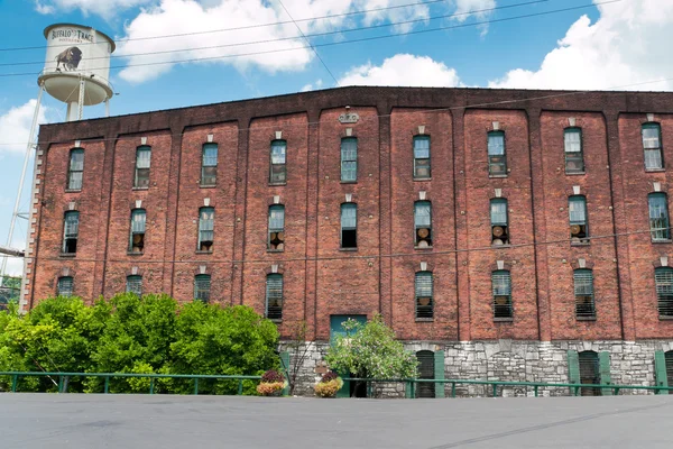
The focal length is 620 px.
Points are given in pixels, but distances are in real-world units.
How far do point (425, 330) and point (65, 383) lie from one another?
15095 mm

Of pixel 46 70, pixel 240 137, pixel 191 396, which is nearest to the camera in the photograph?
pixel 191 396

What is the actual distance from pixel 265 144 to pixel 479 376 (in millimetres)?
14833

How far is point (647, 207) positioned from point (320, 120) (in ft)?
51.3

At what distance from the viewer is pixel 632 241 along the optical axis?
92.1 ft

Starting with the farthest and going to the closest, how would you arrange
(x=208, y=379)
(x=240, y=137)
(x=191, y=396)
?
(x=240, y=137) > (x=208, y=379) > (x=191, y=396)

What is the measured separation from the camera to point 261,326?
88.3 feet

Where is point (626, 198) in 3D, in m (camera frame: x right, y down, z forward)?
(13.22, -1.20, 28.45)

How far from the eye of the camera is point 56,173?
33812mm

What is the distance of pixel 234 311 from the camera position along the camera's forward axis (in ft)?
89.2

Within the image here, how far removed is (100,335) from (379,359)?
40.3 feet

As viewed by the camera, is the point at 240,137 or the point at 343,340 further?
the point at 240,137

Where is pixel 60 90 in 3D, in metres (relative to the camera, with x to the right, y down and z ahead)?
(-17.02, -8.25, 38.44)

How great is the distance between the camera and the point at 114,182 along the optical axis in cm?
3278

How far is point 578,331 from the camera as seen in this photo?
2739cm

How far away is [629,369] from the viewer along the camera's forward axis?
2686 cm

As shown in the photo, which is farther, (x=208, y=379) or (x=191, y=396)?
(x=208, y=379)

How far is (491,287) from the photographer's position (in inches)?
1099

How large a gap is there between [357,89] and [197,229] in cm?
1039

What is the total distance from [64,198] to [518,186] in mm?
23398

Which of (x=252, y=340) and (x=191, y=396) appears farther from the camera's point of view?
(x=252, y=340)

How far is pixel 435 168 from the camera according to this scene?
29.1 m

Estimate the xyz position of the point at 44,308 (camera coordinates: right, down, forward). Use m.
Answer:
(-13.02, 3.72, 27.83)
